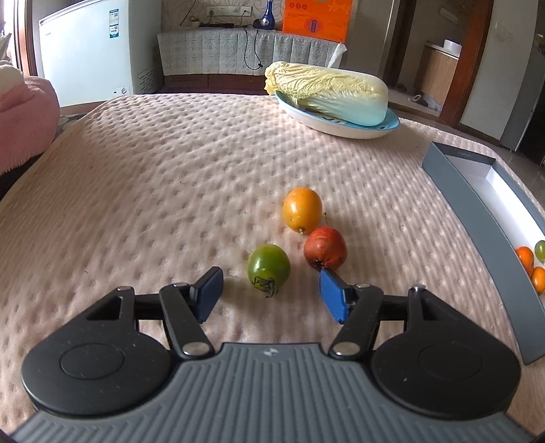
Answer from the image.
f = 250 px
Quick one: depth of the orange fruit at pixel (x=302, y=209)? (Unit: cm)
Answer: 18.9 centimeters.
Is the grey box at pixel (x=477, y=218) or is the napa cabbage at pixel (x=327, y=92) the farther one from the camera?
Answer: The napa cabbage.
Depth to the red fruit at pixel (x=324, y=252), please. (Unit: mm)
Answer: 164 millimeters.
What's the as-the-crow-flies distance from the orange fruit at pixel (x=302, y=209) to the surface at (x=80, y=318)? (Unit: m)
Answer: 0.158 meters.
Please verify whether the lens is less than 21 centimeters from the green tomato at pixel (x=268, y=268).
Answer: Yes.
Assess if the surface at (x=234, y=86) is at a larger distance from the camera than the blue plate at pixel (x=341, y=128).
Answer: Yes.
